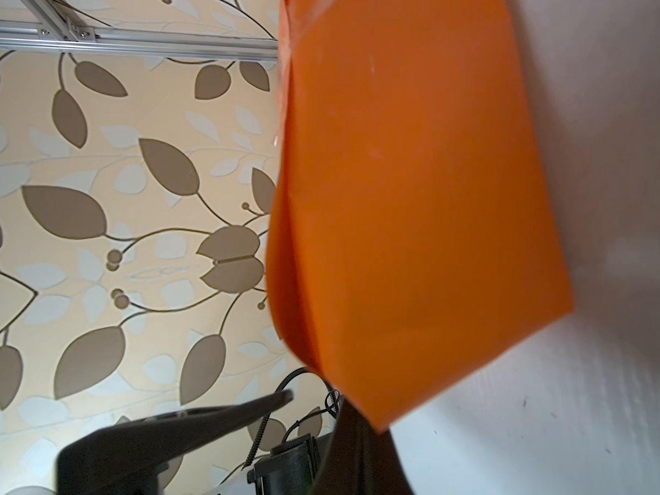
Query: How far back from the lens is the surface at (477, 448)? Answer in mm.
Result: 153 millimetres or so.
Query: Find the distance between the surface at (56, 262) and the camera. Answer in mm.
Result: 634 millimetres.
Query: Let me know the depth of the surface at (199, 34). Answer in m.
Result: Estimated at 0.662 metres.
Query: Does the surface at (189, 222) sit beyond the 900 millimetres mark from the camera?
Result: no
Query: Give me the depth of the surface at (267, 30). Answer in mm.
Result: It's 662 millimetres away.
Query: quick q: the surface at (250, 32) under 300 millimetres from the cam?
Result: no
